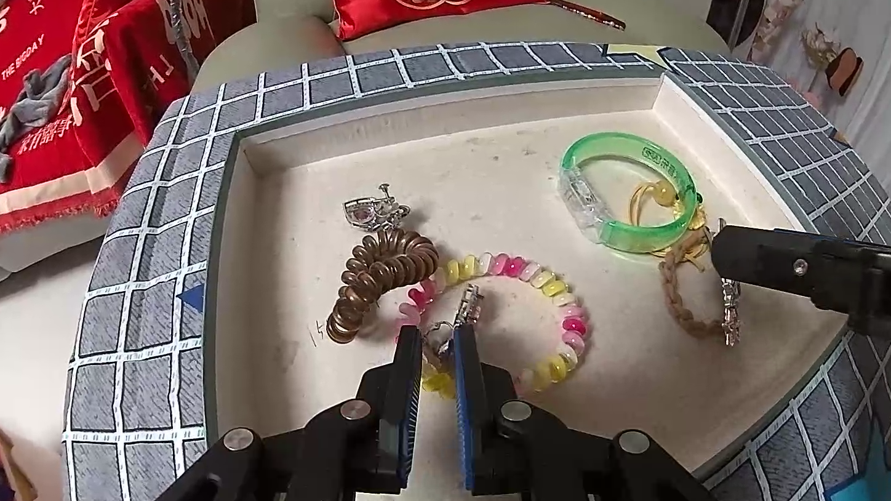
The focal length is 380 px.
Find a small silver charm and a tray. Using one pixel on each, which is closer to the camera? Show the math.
Small silver charm: at (371, 214), depth ≈ 16.9 cm
Tray: at (471, 158), depth ≈ 20.6 cm
Comparison: 16.9 < 20.6
Closer to the camera: small silver charm
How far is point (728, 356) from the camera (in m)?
0.13
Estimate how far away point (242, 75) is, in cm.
40.3
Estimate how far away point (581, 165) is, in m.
0.20
